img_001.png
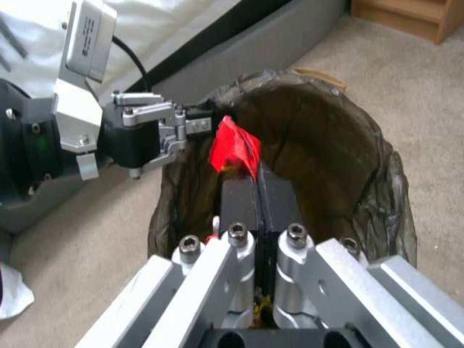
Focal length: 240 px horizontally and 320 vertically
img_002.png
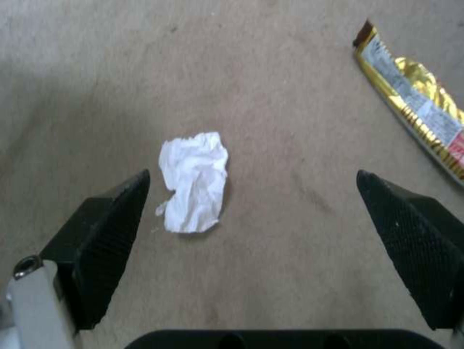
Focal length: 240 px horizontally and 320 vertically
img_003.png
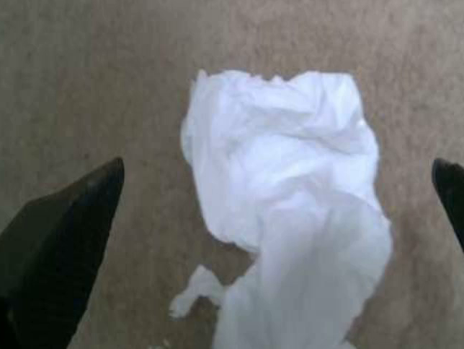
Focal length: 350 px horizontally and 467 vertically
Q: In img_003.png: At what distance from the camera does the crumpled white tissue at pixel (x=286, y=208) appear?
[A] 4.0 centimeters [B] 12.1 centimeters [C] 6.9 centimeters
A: B
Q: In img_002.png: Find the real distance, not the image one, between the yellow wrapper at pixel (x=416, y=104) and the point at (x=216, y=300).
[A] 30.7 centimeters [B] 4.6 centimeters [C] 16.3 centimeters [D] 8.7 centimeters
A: A
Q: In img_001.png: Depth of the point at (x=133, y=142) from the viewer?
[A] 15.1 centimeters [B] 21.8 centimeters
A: B
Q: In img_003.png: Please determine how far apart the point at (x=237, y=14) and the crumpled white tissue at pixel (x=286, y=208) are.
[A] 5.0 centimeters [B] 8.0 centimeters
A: B
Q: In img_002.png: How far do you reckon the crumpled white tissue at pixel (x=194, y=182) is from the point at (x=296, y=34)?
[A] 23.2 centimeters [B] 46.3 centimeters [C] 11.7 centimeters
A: A
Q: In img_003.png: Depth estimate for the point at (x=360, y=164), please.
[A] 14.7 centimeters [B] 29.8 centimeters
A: A
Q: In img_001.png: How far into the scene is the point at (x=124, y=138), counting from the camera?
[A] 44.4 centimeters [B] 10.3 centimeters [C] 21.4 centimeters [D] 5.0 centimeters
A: C
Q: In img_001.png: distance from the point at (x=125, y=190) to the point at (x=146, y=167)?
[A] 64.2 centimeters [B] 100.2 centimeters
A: A
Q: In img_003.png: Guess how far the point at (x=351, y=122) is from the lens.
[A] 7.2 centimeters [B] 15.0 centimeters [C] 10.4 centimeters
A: B
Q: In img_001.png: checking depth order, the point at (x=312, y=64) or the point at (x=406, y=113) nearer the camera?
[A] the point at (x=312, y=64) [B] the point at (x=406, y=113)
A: B
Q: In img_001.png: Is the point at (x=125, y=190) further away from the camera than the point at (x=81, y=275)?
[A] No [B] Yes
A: B
